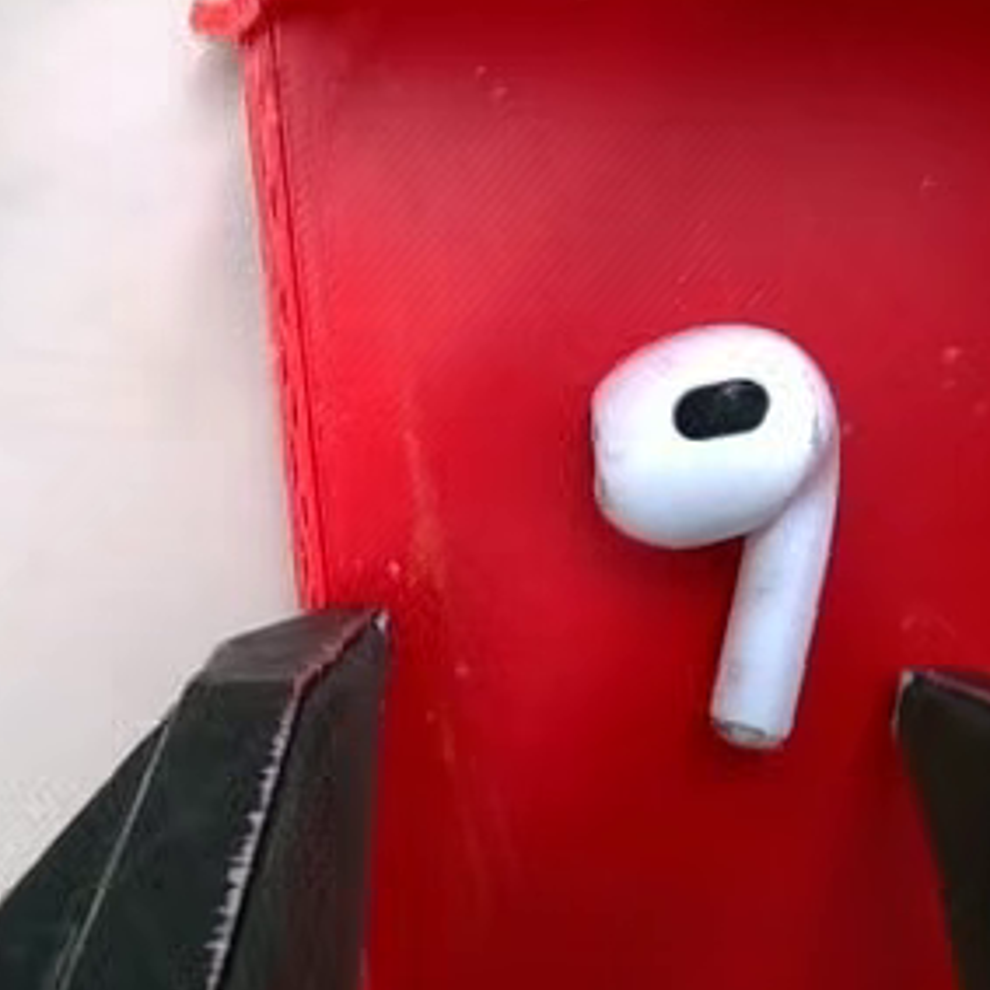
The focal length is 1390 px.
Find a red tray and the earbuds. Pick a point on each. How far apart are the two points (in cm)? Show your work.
Red tray: pixel (495, 295), depth ~ 10.4 cm
Earbuds: pixel (711, 453), depth ~ 9.5 cm
Gap in the image plane ~ 2.0 cm
Depth gap = 10.4 - 9.5 = 0.9 cm
Straight-line distance = sqrt(gap in the image plane**2 + depth gap**2) = sqrt(2.0**2 + 0.9**2) = 2.2 cm
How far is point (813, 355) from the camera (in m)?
0.105
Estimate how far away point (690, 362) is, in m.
0.096
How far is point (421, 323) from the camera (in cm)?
10.4
